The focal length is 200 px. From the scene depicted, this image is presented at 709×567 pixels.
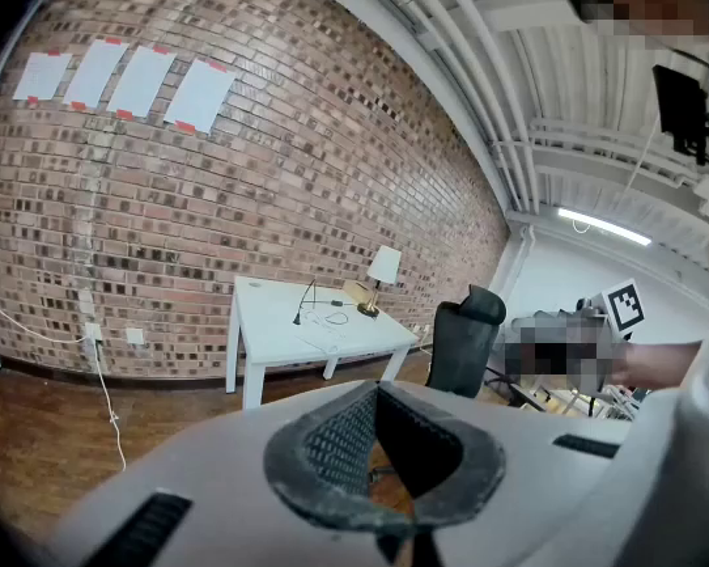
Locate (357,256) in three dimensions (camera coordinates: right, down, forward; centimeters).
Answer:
(2.1, -18.6, 132.2)

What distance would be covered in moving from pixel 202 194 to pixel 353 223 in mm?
820

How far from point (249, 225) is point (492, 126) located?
6.996 ft

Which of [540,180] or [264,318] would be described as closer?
[264,318]

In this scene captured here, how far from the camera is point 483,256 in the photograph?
2654 mm

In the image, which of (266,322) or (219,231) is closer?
(266,322)

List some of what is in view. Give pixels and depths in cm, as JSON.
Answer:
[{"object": "lamp", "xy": [382, 269], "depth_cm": 99.8}]

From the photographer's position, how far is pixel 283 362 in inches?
21.64

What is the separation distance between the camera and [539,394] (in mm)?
1898

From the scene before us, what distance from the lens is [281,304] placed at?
0.830 m

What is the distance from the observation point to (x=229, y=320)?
98.7 cm

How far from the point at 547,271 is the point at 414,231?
296.3cm

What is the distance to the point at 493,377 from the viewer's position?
7.341 feet

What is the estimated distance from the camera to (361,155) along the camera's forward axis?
1040 mm

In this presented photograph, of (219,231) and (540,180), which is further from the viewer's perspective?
(540,180)

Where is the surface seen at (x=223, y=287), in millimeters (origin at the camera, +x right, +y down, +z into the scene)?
(-663, 18, 913)

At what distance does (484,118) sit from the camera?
1.172m

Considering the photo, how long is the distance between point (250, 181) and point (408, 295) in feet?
5.080
